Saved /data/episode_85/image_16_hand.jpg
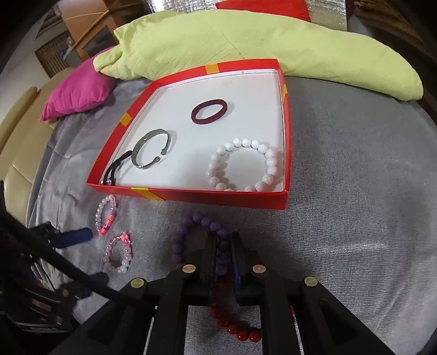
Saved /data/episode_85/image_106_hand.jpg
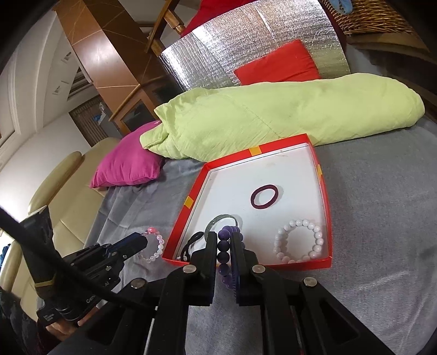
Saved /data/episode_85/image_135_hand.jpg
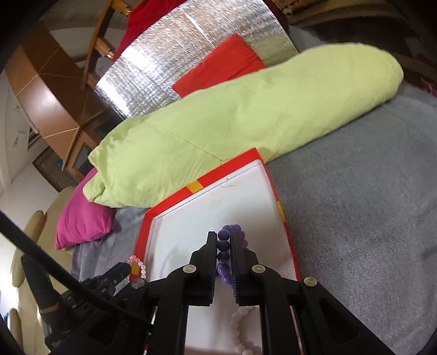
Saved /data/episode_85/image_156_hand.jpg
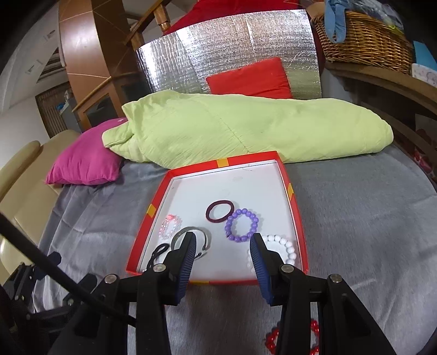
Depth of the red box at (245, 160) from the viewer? 37.0 centimeters.
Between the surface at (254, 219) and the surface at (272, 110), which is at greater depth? The surface at (272, 110).
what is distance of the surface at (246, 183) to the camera 33.3 centimeters.
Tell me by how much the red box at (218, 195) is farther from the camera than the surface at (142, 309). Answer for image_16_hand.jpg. 7.4 centimeters.
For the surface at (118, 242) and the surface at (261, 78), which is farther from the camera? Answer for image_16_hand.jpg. The surface at (261, 78).
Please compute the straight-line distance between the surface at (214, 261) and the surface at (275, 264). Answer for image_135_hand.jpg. 8.9 centimeters.
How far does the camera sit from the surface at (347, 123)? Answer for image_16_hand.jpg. 15.8 centimeters.
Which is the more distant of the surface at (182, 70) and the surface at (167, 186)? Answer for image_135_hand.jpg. The surface at (182, 70).
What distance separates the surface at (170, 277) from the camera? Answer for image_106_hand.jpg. 7.1 centimeters.
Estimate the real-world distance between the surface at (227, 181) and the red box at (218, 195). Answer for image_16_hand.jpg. 3.0 centimeters.
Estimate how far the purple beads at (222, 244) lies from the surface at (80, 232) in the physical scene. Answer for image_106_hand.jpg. 79.3 centimeters.
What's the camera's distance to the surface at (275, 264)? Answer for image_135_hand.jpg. 14.7 centimeters.
